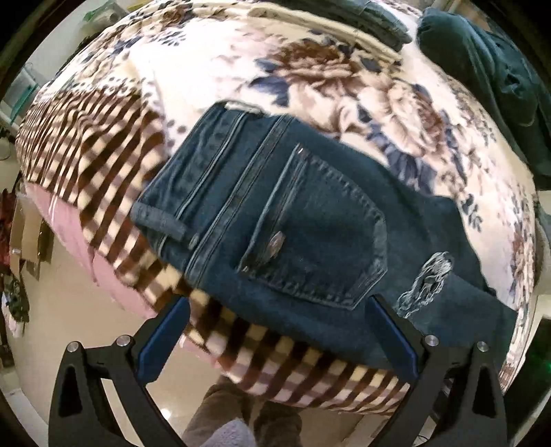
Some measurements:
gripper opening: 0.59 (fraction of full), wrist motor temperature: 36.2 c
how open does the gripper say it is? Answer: the gripper reads 0.59 of fully open.
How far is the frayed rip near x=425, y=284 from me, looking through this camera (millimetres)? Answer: Around 195 millimeters.
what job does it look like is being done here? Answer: it looks like clothes are being folded or laid out on a bed.
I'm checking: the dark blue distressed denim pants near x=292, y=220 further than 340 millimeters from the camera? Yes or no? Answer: No.
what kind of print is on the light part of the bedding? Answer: a floral print
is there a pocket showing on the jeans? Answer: yes, there is
